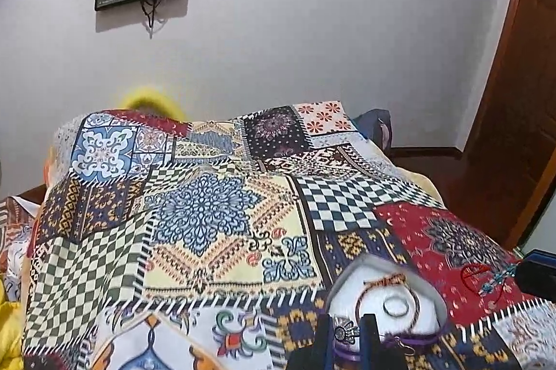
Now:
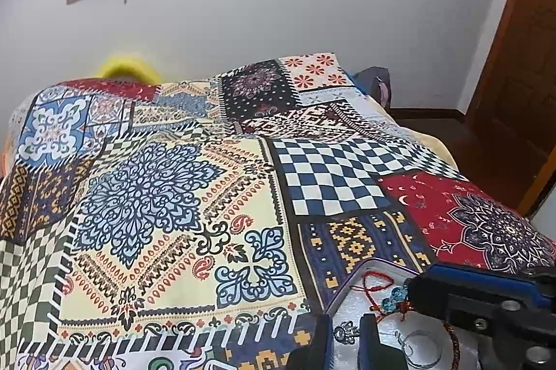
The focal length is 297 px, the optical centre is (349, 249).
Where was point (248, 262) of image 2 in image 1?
[284, 257]
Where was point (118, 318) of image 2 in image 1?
[192, 287]
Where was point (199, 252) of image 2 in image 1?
[250, 249]
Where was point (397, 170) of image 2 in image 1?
[387, 201]
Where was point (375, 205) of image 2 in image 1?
[369, 225]
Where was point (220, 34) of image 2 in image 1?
[237, 75]
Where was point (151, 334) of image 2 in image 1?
[218, 297]
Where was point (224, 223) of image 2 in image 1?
[267, 232]
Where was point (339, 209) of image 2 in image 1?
[345, 227]
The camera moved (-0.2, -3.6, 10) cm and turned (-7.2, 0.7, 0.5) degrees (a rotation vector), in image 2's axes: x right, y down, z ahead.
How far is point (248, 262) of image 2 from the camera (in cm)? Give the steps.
In image 1: (284, 257)
Lens distortion: small
Without the rotation = (284, 257) rotated by (7.2, -0.7, -0.5) degrees = (280, 220)
Disparity in y = 220 - 262 = -42 px
Pixels from centre = 220 - 249 = -29 px
Depth = (focal length * move down - pixels from centre * move ahead) / disparity = (297 * (-3.6) - (-29) * 10) / (-42) = (-1069.2 - (-290)) / (-42) = -779.2 / (-42) = 18.6 cm
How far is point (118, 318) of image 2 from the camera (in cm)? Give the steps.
In image 1: (192, 287)
Lens distortion: too large to triangulate
Depth ~ 13.3 cm
